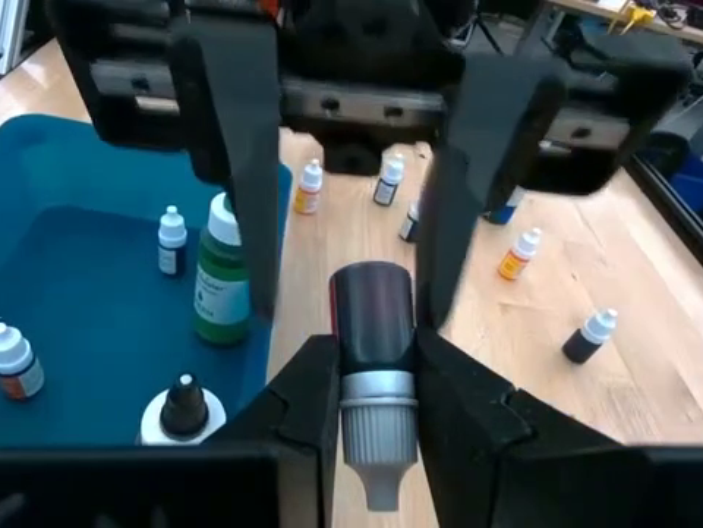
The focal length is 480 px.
depth of the surface at (536, 201) ... 51.6 cm
the surface at (85, 172) vs the surface at (605, 154) farther ... the surface at (85, 172)
range to the surface at (62, 289) ... 28.7 cm
Distance (the surface at (637, 407), the surface at (305, 404)) ... 35.2 cm
distance from camera to the surface at (637, 407) ... 34.1 cm
